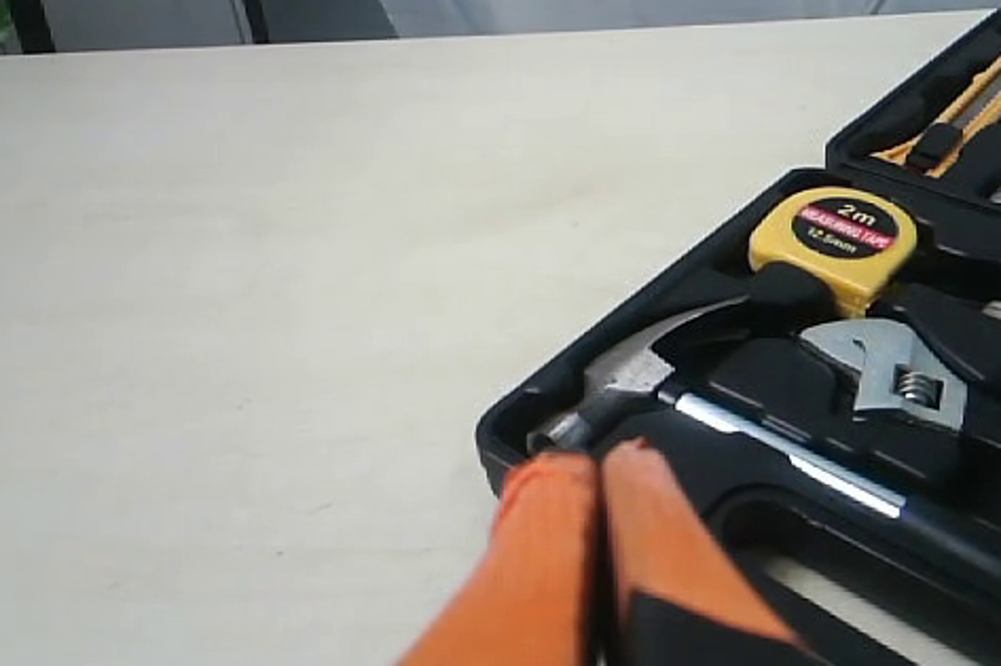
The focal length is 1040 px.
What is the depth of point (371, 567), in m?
0.334
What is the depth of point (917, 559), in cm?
29.3
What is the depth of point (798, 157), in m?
0.554
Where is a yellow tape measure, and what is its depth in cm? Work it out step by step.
Location: (847, 235)
Endpoints: (773, 210), (894, 272)
Span in pixels = sqrt((894 - 773)^2 + (272 - 210)^2) = 136 px
Actual span: about 5.7 cm
Depth = focal length * actual span / span in pixels = 1040 * 5.7 / 136 = 43.6 cm
